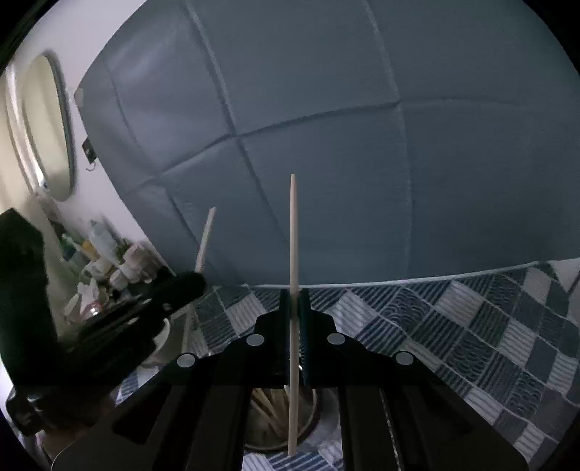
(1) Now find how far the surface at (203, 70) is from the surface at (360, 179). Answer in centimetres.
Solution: 25.7 cm
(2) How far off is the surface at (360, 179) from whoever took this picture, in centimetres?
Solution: 27.0 cm
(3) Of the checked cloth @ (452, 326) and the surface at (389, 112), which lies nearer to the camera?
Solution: the surface at (389, 112)
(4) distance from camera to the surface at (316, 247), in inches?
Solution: 14.7 in
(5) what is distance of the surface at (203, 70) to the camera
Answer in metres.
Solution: 0.212 m
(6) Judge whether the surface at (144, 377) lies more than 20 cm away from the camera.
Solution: yes
